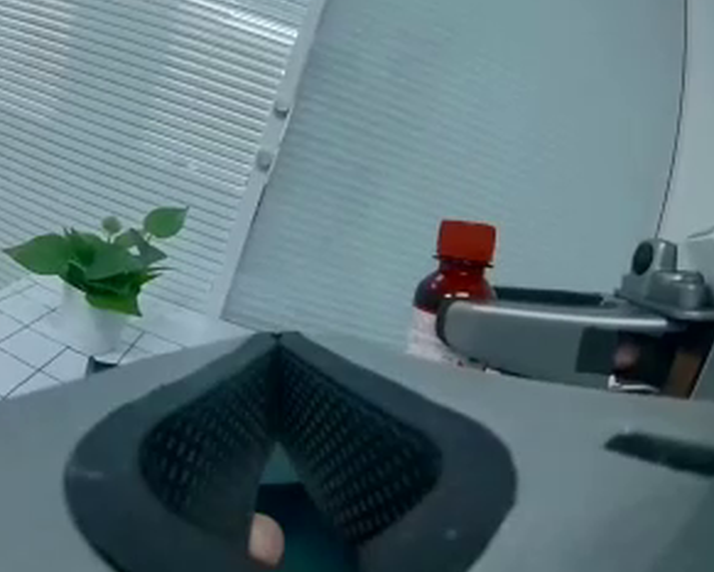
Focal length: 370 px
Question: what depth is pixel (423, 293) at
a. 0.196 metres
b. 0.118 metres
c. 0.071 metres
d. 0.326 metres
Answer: a.

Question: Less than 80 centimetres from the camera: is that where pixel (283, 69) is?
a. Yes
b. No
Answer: a.

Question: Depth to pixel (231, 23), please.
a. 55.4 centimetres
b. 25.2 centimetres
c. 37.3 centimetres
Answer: a.

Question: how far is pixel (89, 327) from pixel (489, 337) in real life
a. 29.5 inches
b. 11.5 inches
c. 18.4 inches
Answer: c.

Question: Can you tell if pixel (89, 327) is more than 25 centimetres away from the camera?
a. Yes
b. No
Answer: a.

